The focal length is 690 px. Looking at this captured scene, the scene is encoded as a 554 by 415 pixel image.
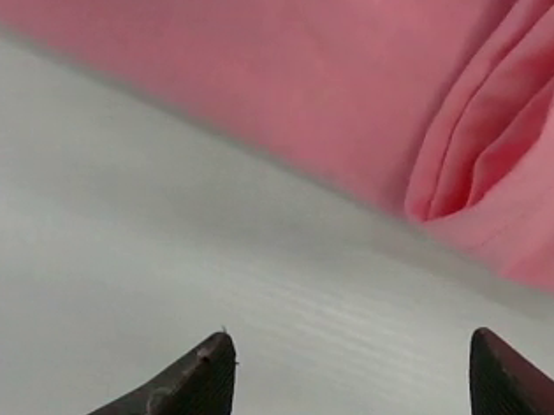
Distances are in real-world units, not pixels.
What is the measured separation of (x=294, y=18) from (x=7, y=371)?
15.2cm

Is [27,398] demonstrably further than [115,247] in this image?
Yes

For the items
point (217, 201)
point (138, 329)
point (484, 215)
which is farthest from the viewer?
point (138, 329)

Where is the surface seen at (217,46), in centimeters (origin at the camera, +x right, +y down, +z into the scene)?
(-1.5, -4.1, 18.4)

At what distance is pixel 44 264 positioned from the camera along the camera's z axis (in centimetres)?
22.0

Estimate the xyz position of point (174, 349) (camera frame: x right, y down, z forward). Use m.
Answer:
(-0.033, 0.046, 0.227)

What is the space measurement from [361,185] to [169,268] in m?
0.065

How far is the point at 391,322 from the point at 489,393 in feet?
0.297

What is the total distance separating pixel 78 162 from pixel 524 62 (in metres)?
0.126

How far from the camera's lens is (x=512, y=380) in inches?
4.33

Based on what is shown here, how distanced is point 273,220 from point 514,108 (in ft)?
0.247

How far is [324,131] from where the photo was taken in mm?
189

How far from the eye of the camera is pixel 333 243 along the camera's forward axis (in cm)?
20.6

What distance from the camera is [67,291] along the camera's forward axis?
22.3 cm

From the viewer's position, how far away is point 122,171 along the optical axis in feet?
0.673

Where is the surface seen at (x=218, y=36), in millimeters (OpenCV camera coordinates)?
(-14, -44, 183)

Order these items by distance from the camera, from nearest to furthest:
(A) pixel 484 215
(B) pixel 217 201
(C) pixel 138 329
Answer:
(A) pixel 484 215 → (B) pixel 217 201 → (C) pixel 138 329

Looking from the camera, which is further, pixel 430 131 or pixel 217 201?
pixel 217 201

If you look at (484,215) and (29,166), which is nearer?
(484,215)

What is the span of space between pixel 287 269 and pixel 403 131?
0.056 m

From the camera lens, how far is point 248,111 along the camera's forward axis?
0.190 m

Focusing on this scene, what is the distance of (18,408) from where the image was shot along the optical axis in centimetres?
24.4

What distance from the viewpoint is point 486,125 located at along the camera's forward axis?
0.179 m
